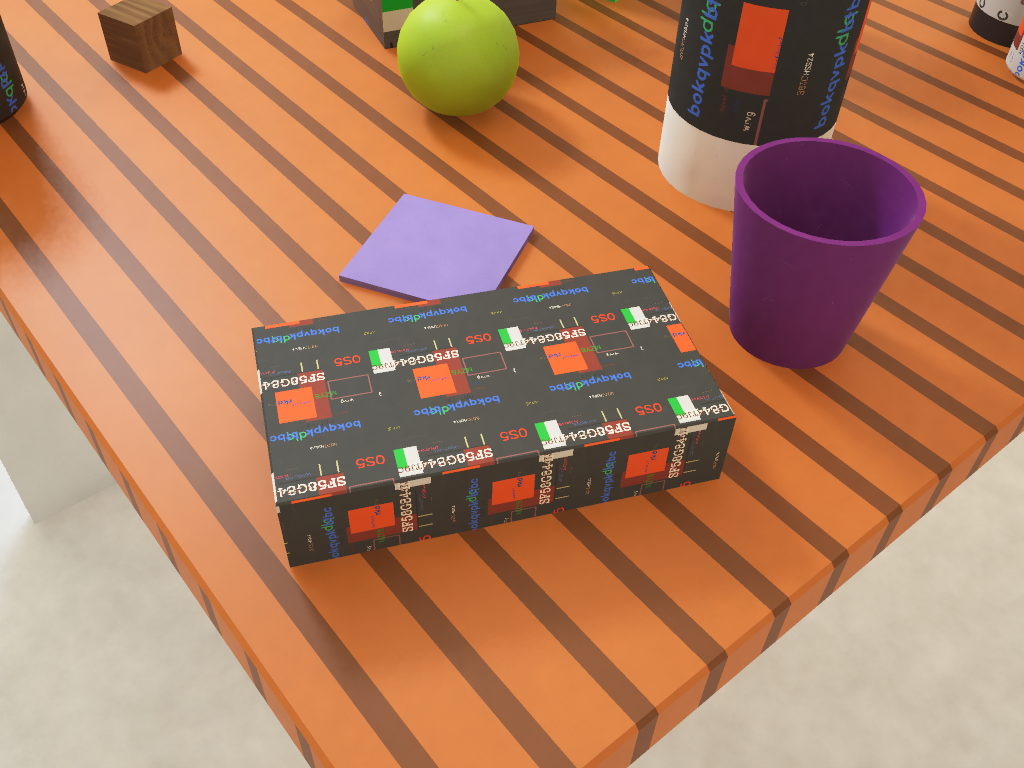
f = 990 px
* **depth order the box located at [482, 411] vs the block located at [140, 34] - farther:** the block
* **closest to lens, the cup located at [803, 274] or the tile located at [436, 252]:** the cup
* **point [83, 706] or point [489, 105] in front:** point [489, 105]
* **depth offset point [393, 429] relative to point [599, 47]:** -28.3 centimetres
